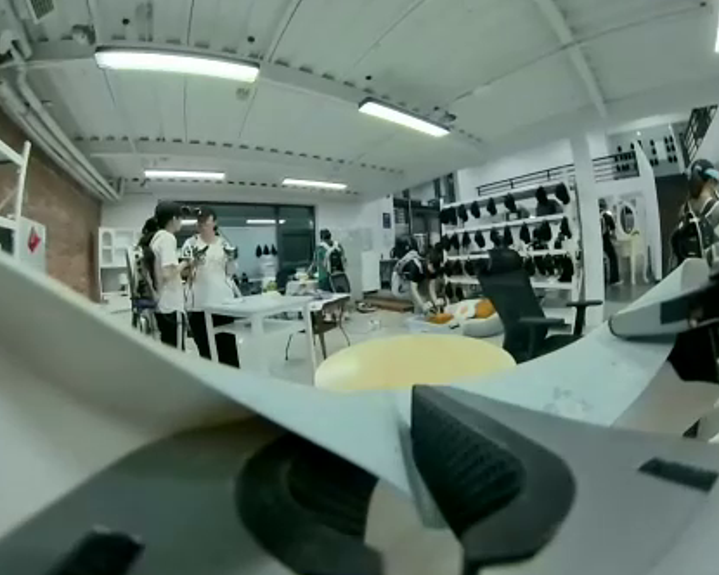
Prompt: In this picture, how far from the camera is the spot at x=522, y=61? Report lengths in m. A rough figure will do. Leave out the unit.
Response: 1.6

Prompt: Point to a round table, then give the depth in m.
Response: x=413, y=364, 0.8 m

